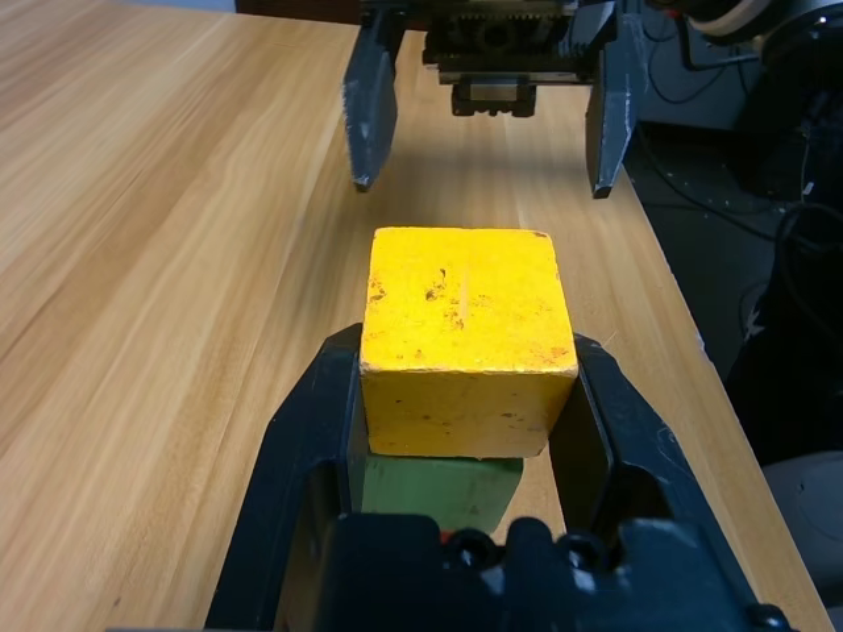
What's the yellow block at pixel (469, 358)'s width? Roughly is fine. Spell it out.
Thirty-nine millimetres
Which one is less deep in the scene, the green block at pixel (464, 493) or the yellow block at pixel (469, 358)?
The yellow block
